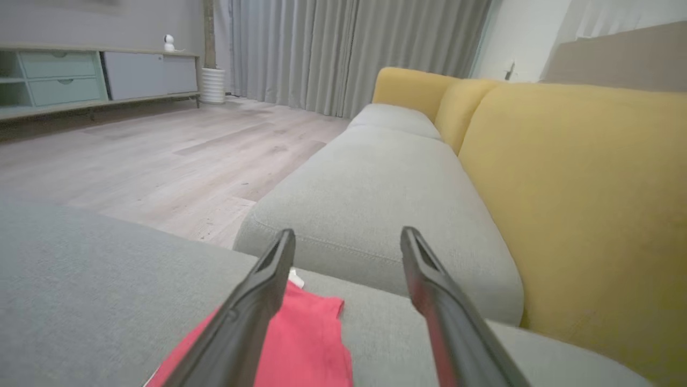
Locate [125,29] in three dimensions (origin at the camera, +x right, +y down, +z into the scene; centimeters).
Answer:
(-177.1, -150.4, 203.2)

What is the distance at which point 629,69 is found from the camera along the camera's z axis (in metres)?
0.772

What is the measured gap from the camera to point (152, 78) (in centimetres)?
210.1

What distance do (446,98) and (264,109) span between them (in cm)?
209.1

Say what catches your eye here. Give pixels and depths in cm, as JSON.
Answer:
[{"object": "low cabinet", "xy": [81, 76], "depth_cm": 160.5}, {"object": "garment", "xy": [306, 344], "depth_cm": 22.3}]

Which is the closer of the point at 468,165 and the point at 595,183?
the point at 595,183

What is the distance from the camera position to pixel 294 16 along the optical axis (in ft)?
10.151

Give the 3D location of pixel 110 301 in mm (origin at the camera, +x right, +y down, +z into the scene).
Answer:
(-229, 84, 251)

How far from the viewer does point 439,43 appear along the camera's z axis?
115.62 inches

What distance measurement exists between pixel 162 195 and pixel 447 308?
4.544 ft

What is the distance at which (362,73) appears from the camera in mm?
3234

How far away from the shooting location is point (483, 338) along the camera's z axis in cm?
6.1

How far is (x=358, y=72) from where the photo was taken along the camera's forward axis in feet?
10.631

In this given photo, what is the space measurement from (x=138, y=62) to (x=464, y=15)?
314.2cm

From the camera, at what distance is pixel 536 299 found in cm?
47.9

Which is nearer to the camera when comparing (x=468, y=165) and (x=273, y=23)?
(x=468, y=165)

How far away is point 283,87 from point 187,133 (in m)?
1.929

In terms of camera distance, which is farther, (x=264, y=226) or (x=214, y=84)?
(x=214, y=84)
